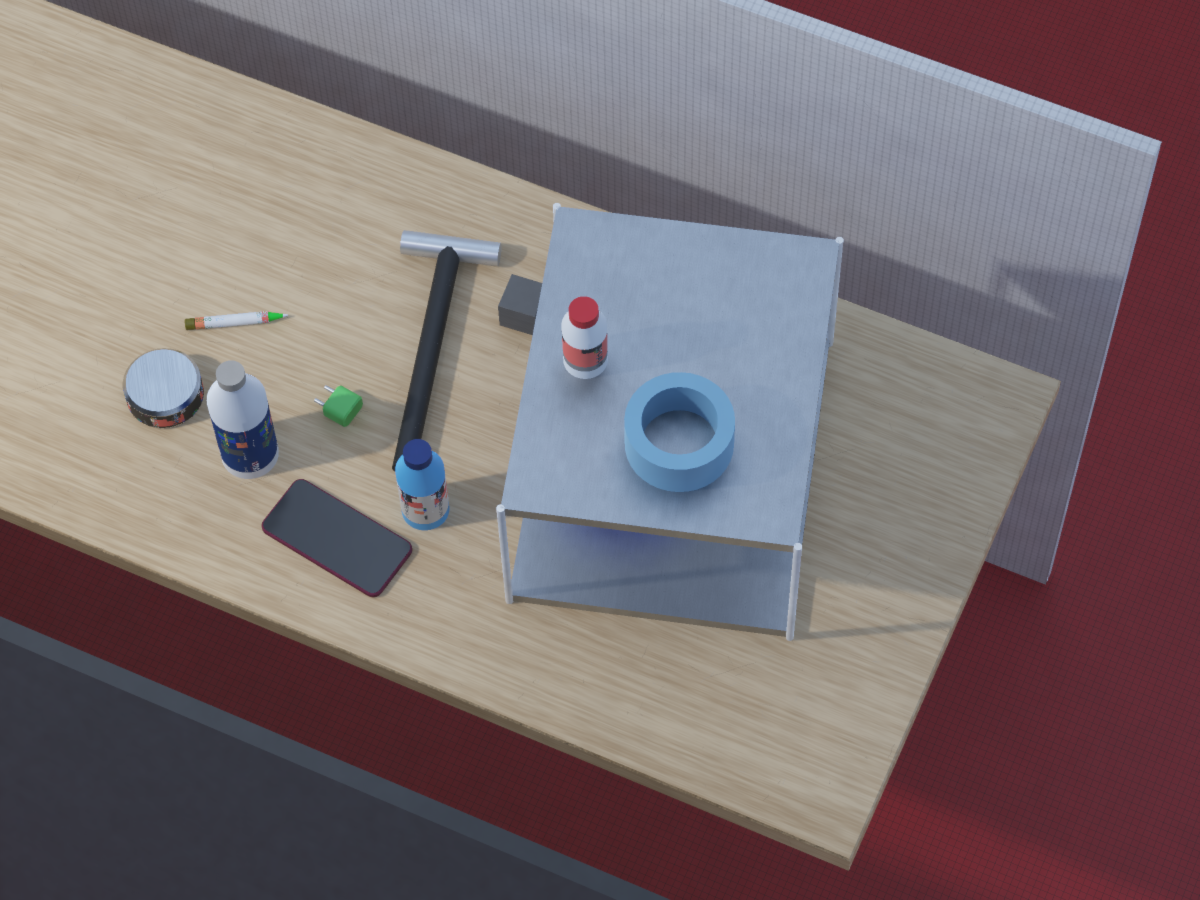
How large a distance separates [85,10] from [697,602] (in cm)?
135.6

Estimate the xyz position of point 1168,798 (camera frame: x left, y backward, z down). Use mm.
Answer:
(-756, -4145, 464)

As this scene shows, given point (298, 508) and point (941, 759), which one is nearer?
point (298, 508)

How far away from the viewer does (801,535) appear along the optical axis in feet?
10.83

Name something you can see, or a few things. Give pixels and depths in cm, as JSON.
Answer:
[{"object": "bottle", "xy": [242, 422], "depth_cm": 325.1}, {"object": "can", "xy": [163, 388], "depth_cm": 337.5}]

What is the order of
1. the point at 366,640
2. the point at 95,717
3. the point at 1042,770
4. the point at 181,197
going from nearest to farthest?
the point at 95,717 < the point at 366,640 < the point at 181,197 < the point at 1042,770

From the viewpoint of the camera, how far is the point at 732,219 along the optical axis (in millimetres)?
3838

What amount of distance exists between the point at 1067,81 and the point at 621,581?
171.0cm

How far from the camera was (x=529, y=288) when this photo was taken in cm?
341.7

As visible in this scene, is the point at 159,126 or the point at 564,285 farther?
the point at 159,126

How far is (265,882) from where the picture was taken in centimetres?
329.7

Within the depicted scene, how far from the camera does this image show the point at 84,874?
11.790 ft

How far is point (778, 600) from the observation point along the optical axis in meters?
3.27

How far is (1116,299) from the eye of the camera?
3619 millimetres

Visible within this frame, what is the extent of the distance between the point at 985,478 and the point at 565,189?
33.07 inches

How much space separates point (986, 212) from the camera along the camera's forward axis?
358.3 centimetres

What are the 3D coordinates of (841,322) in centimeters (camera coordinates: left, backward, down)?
(-26.7, -344.0, -14.1)

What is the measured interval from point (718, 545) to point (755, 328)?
252 mm
